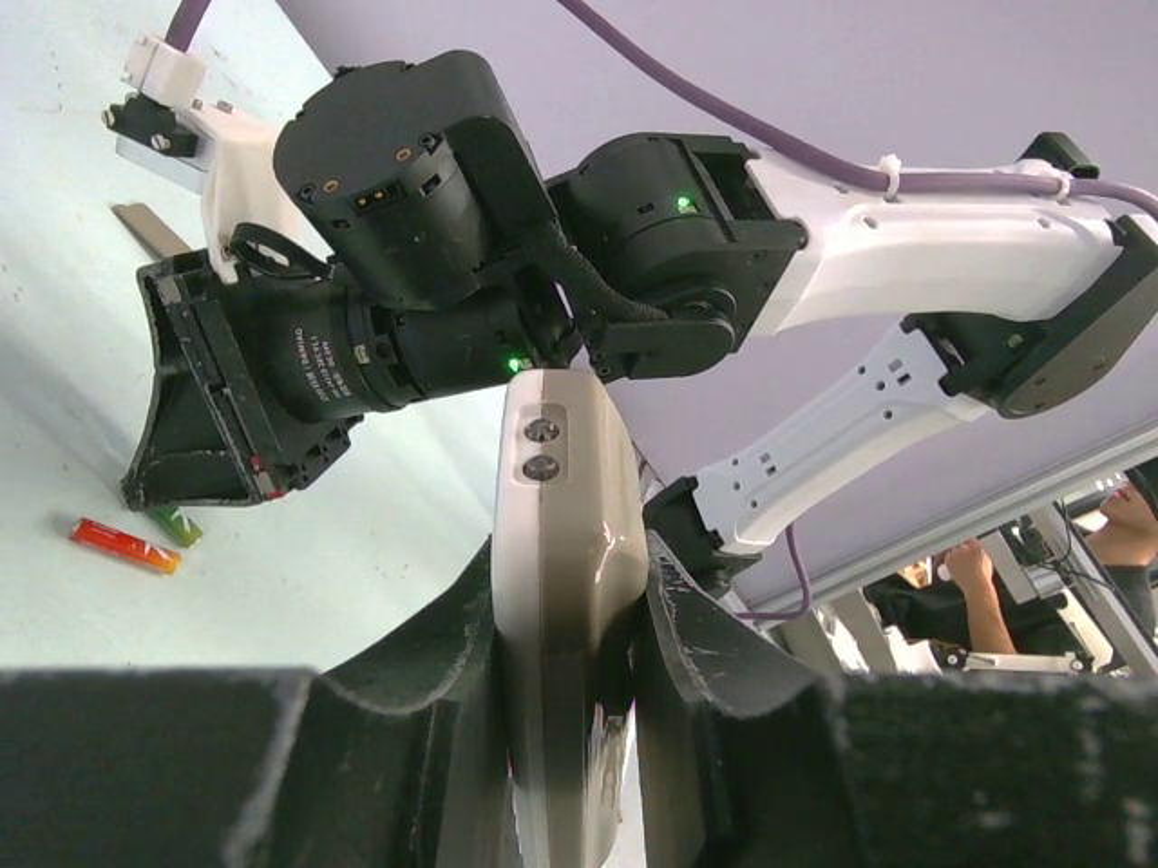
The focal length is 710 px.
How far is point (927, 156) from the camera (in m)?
0.684
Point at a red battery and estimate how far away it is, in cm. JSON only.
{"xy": [94, 534], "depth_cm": 29.5}
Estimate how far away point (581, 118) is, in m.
0.751
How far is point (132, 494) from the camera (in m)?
0.312
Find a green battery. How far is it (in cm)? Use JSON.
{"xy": [170, 519], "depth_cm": 32.9}
